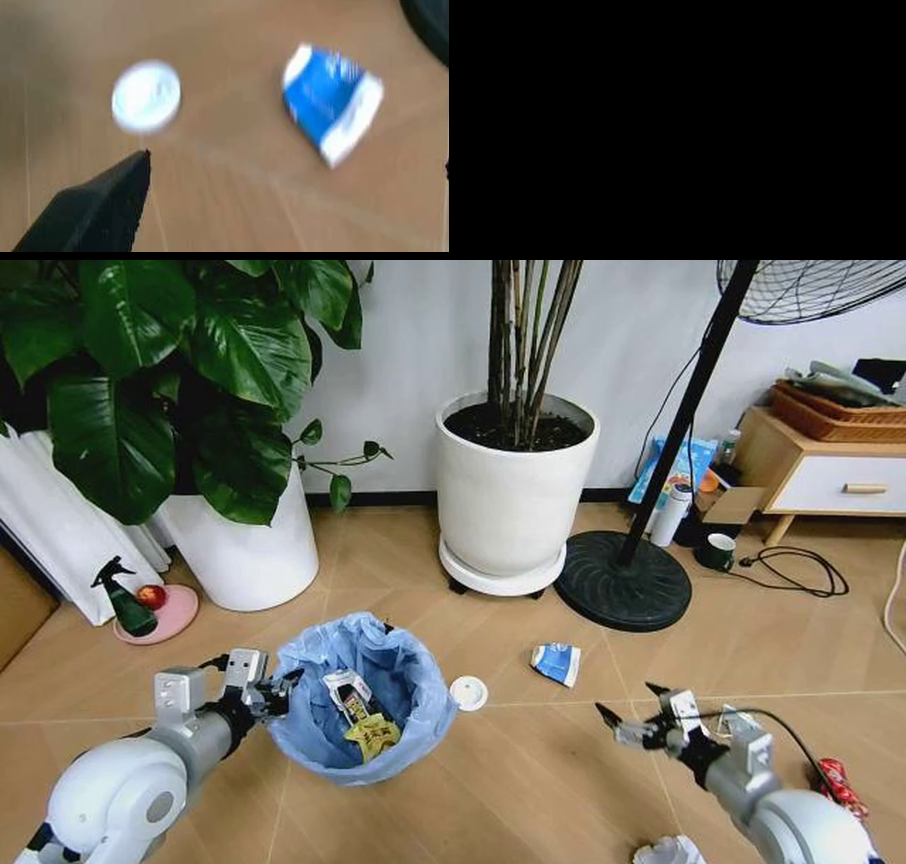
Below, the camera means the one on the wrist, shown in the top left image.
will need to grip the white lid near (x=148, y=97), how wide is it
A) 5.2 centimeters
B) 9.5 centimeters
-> B
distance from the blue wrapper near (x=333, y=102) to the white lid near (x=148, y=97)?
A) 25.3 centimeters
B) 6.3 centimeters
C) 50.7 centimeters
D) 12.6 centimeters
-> A
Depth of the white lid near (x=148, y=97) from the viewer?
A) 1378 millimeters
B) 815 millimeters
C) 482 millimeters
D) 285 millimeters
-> C
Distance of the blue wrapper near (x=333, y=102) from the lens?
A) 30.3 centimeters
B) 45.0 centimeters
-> B
